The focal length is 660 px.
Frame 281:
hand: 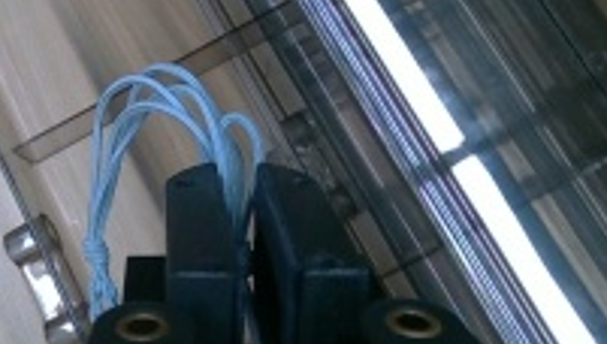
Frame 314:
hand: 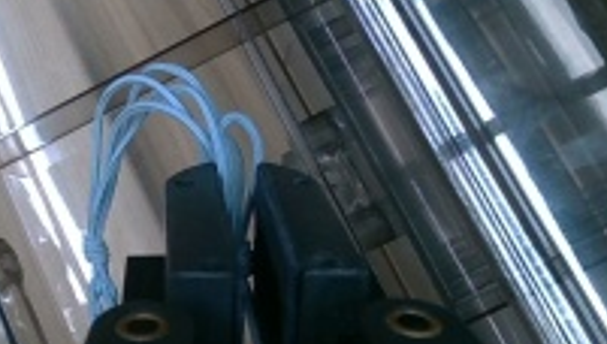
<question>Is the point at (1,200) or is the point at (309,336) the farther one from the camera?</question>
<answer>the point at (1,200)</answer>
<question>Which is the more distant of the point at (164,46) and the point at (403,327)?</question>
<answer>the point at (164,46)</answer>
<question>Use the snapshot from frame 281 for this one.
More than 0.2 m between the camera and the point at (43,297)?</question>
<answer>no</answer>
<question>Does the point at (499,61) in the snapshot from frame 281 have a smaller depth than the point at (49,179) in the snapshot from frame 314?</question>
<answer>no</answer>
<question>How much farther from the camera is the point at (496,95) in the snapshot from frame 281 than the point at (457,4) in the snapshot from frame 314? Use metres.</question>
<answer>0.039 m</answer>
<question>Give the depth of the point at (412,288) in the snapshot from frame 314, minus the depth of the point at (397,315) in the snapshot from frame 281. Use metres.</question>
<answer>0.134 m</answer>
